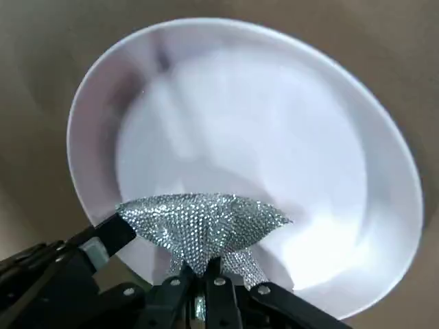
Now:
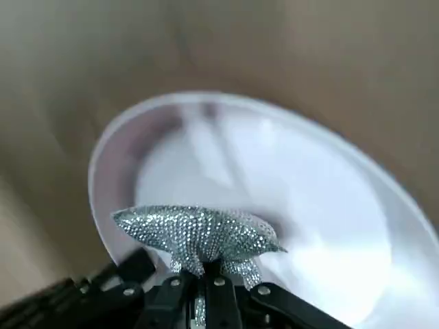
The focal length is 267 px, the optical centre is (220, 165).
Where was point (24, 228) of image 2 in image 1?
out of view
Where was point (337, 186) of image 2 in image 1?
[317, 123]
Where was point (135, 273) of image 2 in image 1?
[116, 236]
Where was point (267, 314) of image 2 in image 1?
on the gripper
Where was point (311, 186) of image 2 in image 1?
[293, 125]
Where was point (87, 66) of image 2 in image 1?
[67, 10]
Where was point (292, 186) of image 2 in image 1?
[275, 128]
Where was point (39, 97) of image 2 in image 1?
[12, 50]
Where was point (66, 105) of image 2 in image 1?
[44, 57]
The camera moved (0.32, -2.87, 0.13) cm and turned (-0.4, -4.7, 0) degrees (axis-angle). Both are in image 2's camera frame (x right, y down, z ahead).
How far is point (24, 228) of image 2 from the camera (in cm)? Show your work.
Same point in image 1: out of view, so can't triangulate
Depth: about 31.4 cm
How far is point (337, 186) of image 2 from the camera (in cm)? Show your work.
Same point in image 1: (317, 123)
Lens distortion: small
Corrected for the turn = (317, 123) rotated by (0.4, 4.7, 0) degrees = (343, 120)
Shift in y = 120 - 186 = -66 px
Pixels from centre = 120 - 165 = -45 px
Depth = (focal length * move down - pixels from centre * move ahead) / shift = (267 * (-2.87) - (-45) * 0.13) / (-66) = (-766.29 - (-5.85)) / (-66) = -760.44 / (-66) = 11.5 cm
